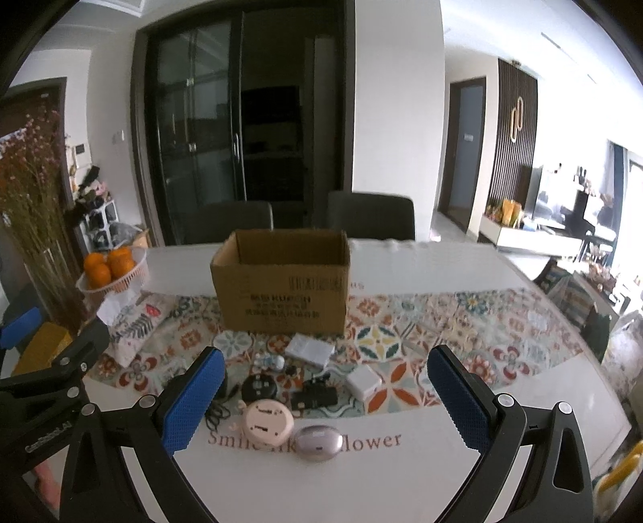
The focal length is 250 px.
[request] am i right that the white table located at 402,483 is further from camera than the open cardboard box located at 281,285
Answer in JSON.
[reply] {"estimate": false}
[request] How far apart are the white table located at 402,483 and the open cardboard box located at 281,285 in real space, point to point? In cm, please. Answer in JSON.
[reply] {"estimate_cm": 34.8}
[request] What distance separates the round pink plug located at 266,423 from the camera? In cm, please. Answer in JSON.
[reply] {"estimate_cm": 27.8}
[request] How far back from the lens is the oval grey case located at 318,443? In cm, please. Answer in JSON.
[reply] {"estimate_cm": 26.0}
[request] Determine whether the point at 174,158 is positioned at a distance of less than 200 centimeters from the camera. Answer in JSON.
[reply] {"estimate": true}
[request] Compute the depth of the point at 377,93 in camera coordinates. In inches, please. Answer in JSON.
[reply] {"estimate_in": 46.5}
